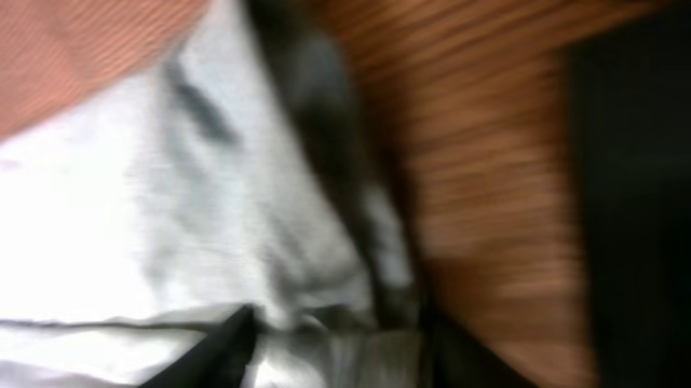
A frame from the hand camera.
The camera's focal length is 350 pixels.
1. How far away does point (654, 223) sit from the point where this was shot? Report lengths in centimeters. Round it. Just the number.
7
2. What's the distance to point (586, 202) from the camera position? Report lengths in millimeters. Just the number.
72
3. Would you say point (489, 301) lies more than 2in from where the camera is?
Yes
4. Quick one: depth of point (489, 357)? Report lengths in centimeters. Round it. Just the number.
6
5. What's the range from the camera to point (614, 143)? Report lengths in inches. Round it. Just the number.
3
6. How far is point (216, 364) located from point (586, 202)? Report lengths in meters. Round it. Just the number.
0.08
